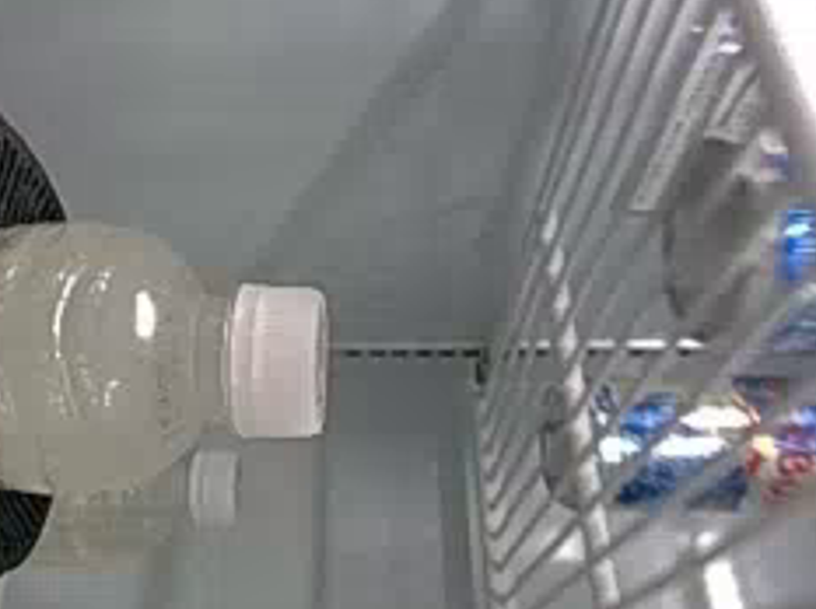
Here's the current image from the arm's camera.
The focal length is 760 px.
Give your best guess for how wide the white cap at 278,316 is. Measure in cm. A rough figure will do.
2
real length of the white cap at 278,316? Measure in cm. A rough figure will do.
3
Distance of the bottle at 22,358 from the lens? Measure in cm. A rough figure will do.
14
